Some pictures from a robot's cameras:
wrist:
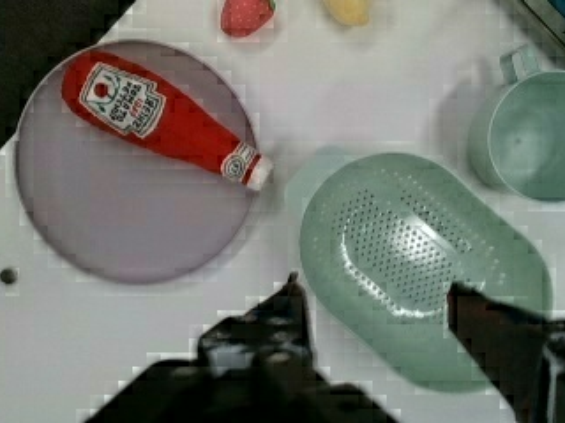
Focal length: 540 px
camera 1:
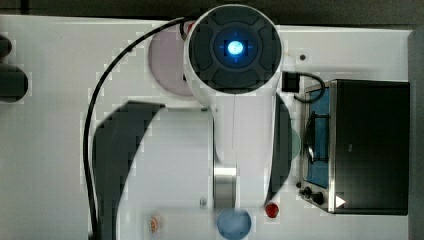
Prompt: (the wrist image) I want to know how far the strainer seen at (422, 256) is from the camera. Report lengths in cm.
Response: The strainer seen at (422, 256) has a depth from the camera of 56.2 centimeters.

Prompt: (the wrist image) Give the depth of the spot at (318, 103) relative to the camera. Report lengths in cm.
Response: The range from the camera to the spot at (318, 103) is 58.5 centimeters.

